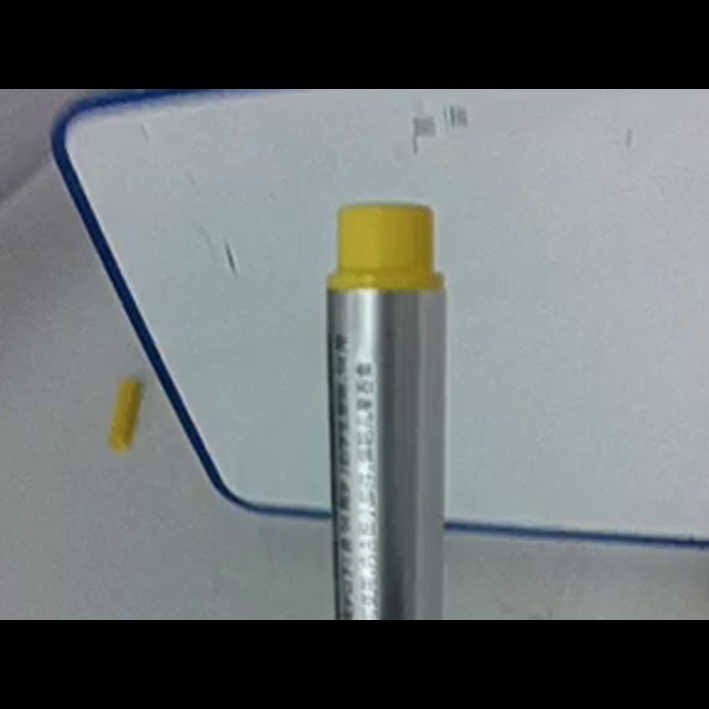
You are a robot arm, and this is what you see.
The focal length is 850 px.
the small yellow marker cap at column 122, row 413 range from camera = 42.9 centimetres
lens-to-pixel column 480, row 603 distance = 33.2 centimetres
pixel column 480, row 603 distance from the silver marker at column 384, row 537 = 27.5 centimetres
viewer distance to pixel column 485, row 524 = 34.6 centimetres
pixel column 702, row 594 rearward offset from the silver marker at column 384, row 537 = 23.4 centimetres
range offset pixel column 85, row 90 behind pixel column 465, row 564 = 26.8 centimetres
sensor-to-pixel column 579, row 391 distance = 29.1 centimetres
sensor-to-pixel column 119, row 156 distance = 27.3 centimetres
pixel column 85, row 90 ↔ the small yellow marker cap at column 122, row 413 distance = 30.7 centimetres
